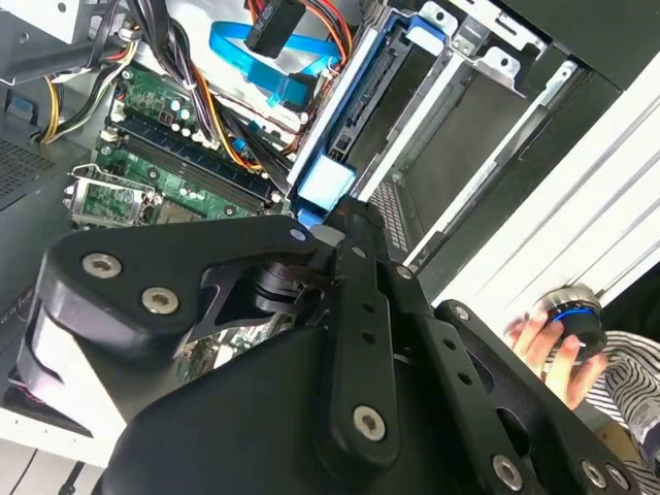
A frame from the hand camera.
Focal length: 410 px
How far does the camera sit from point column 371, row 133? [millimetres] 207
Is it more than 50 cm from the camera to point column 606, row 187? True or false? false
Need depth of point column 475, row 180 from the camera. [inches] 7.9
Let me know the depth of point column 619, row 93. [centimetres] 17.2
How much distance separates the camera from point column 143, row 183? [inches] 14.6
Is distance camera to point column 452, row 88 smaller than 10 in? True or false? false
